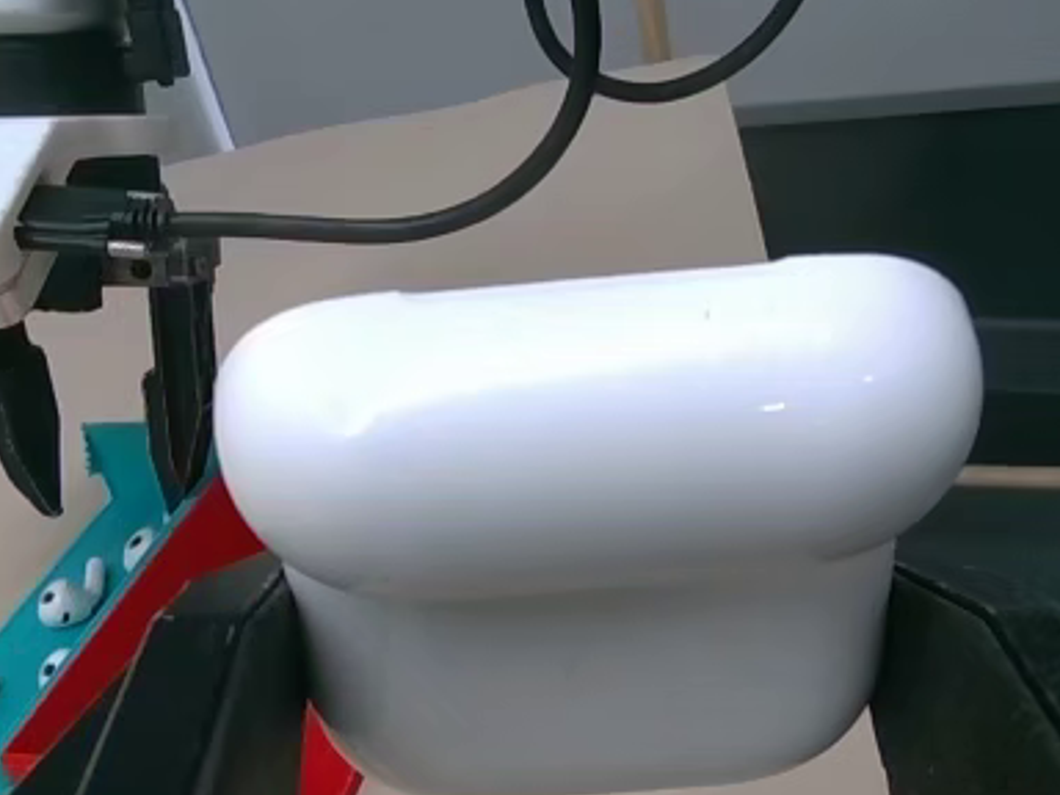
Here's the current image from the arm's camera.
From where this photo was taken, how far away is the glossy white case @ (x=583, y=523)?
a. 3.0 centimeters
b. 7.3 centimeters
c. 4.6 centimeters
b
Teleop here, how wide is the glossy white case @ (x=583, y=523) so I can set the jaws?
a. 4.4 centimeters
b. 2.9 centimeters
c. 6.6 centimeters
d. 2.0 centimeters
a
